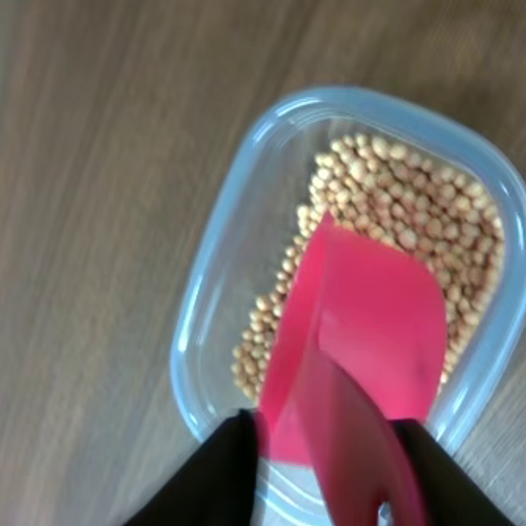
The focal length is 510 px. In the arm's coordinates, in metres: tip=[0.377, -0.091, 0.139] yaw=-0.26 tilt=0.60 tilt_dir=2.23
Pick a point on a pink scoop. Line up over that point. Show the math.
Pink scoop: at (365, 316)
Where the gripper would land: (428, 356)
Gap right in the picture ≈ -0.013 m
Gap up in the picture ≈ 0.014 m
Picture right, in the arm's axes = (cos(yaw), sin(yaw)) = (cos(-0.26), sin(-0.26)) = (0.966, -0.257)
Picture up, in the arm's axes = (-sin(yaw), cos(yaw)) = (0.257, 0.966)
Move = gap right × picture right + gap up × picture up = -0.013 × (0.966, -0.257) + 0.014 × (0.257, 0.966) = (-0.009, 0.017) m
New position = tip + move = (0.377, -0.091) + (-0.009, 0.017) = (0.368, -0.074) m
Length of the move = √((-0.009)² + 0.017²) = 0.019 m
Lined up already (within 0.02 m)? 0.019 < 0.02, so yes
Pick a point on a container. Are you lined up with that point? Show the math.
Container: at (322, 113)
Where the gripper would land: (428, 356)
Gap right in the picture ≈ -0.047 m
Gap up in the picture ≈ 0.079 m
Picture right, in the arm's axes = (cos(yaw), sin(yaw)) = (cos(-0.26), sin(-0.26)) = (0.966, -0.257)
Picture up, in the arm's axes = (-sin(yaw), cos(yaw)) = (0.257, 0.966)
Move = gap right × picture right + gap up × picture up = -0.047 × (0.966, -0.257) + 0.079 × (0.257, 0.966) = (-0.025, 0.088) m
New position = tip + move = (0.377, -0.091) + (-0.025, 0.088) = (0.352, -0.003) m
Length of the move = √((-0.025)² + 0.088²) = 0.091 m
Lined up (within 0.02 m)? 0.091 ≥ 0.02, so no
